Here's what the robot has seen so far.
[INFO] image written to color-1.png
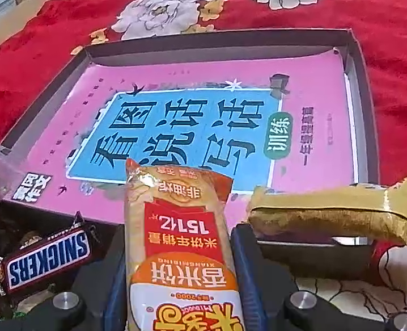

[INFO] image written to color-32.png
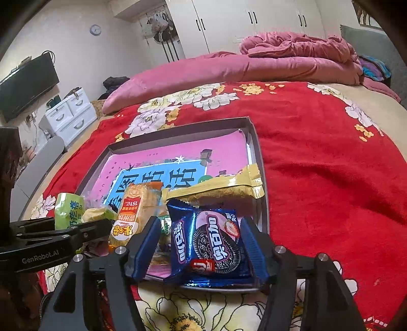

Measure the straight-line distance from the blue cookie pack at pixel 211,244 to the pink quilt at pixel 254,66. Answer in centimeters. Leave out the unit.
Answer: 59.8
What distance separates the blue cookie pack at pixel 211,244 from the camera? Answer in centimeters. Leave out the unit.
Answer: 10.4
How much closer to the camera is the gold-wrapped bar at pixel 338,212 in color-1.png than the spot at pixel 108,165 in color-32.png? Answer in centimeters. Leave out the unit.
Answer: 13.7
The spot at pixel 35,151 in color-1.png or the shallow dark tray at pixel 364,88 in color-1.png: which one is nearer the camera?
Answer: shallow dark tray at pixel 364,88 in color-1.png
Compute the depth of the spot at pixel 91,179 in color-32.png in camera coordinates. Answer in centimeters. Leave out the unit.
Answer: 25.9
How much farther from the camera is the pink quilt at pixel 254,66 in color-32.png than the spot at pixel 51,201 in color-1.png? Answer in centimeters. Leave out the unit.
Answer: 18.0
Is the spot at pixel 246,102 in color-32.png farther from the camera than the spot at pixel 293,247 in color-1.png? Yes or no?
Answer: Yes
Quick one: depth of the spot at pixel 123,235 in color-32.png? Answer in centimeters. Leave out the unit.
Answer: 13.9
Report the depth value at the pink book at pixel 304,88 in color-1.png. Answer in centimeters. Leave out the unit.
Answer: 29.0
